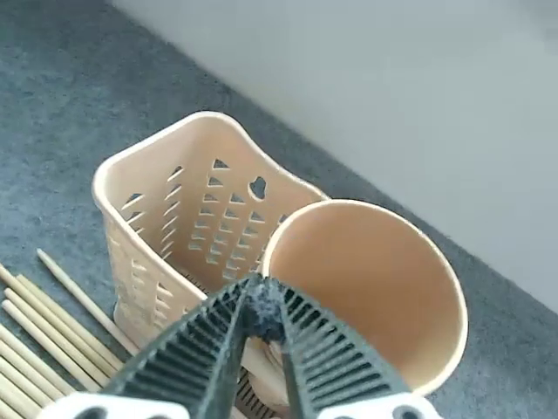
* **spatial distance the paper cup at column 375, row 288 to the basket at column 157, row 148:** 11.5 cm
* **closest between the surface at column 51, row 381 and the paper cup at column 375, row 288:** The paper cup at column 375, row 288
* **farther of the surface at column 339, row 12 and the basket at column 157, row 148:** The surface at column 339, row 12
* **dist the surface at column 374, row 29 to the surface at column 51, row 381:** 34.2 cm
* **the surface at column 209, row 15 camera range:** 40.0 cm
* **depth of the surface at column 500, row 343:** 36.4 cm
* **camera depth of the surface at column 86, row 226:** 29.7 cm
